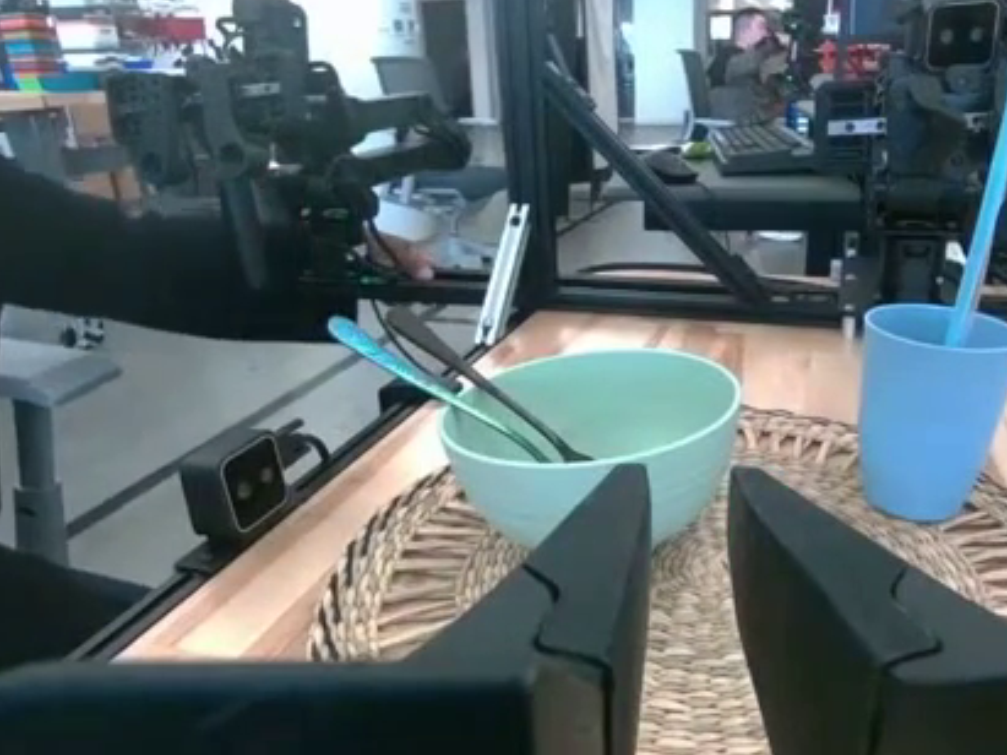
Is the cup at pixel (937, 386) closer to the image's left edge than to its right edge?

no

To make the spoon at pixel (349, 334)'s bounding box enclose the cup at pixel (937, 386) as well, do you extend it on the left or right side?

right

